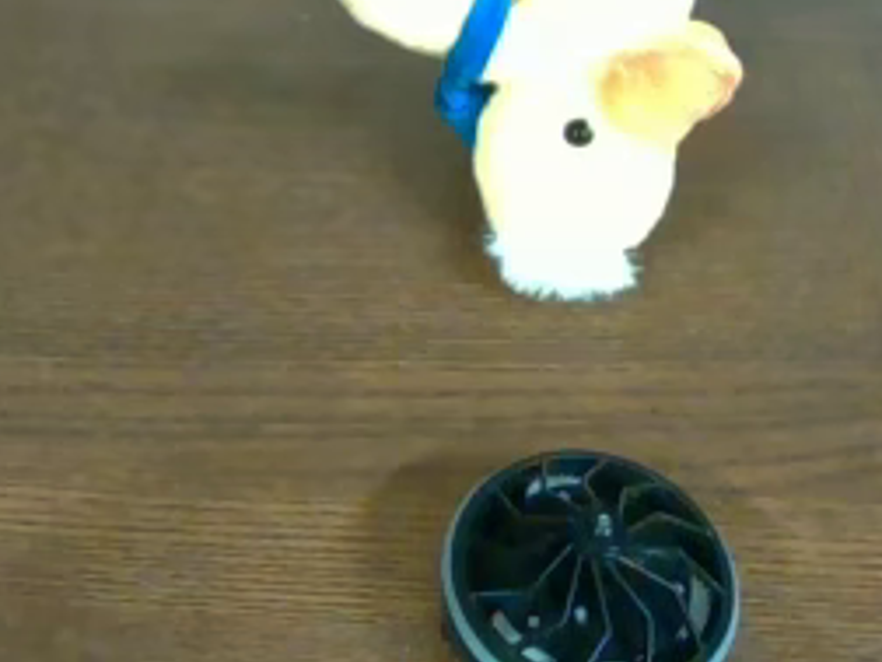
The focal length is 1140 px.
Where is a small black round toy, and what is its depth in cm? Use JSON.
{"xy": [589, 579], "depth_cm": 19.6}
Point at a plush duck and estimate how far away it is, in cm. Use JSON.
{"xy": [589, 71], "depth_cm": 26.7}
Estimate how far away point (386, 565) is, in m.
0.23
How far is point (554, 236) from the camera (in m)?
0.27
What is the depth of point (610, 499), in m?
0.21
